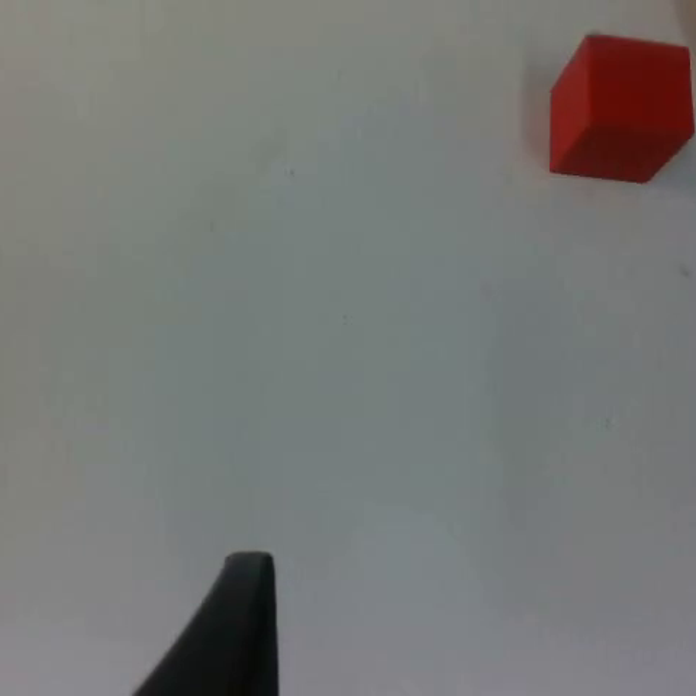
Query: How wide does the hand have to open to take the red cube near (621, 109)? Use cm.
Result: 7.1
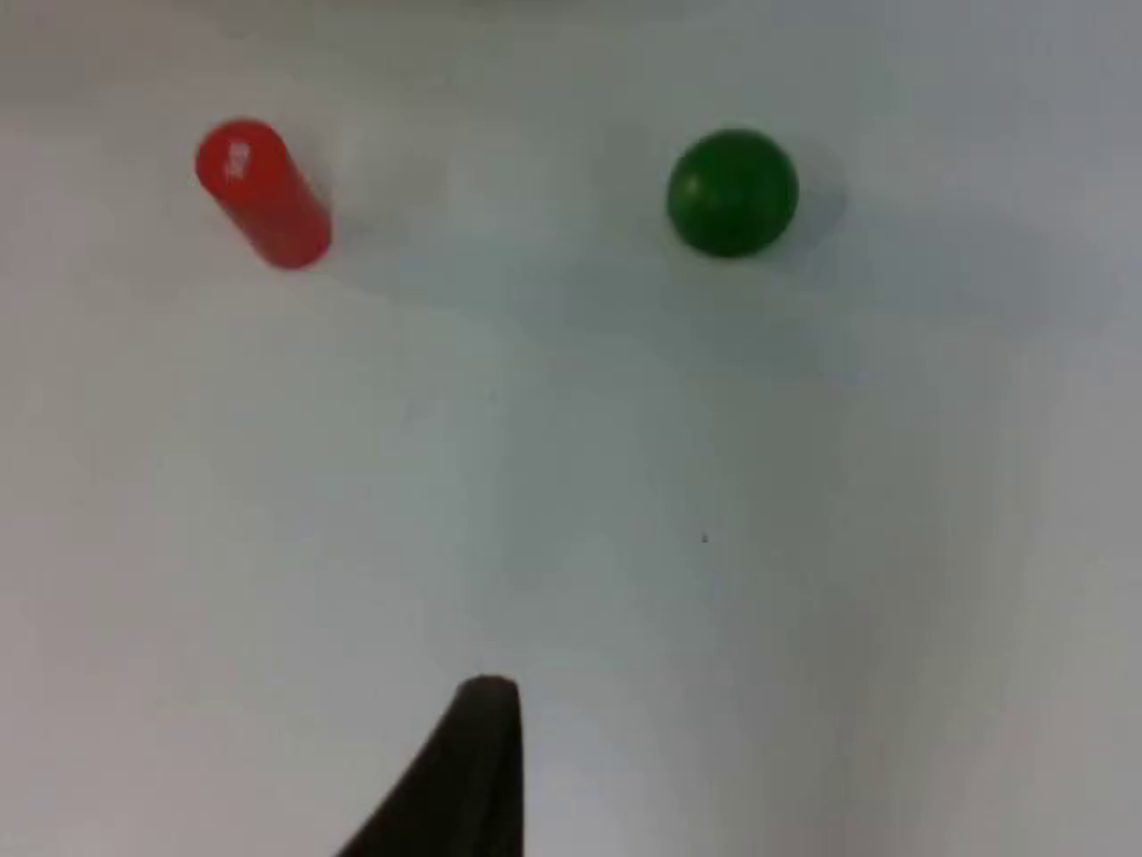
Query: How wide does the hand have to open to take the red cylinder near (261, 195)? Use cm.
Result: 2.7
